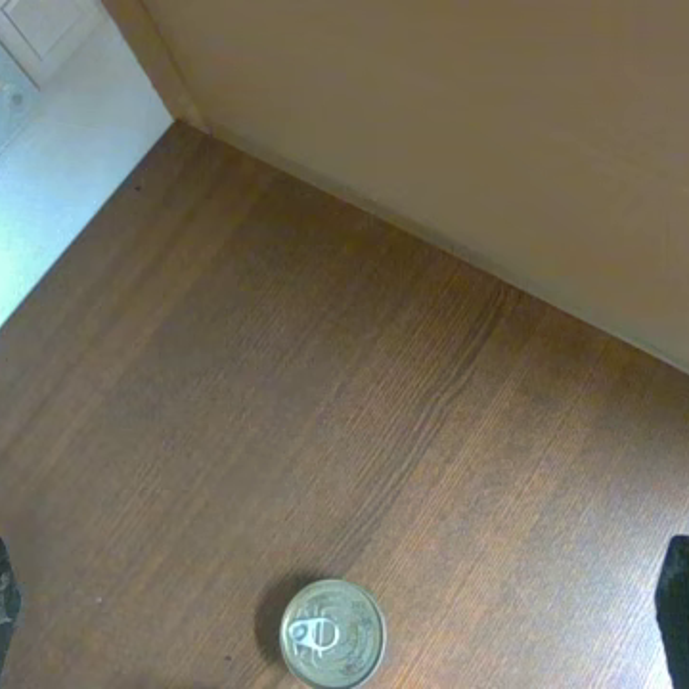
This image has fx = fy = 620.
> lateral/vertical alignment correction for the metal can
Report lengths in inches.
left 0; down 12
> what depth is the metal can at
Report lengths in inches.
17
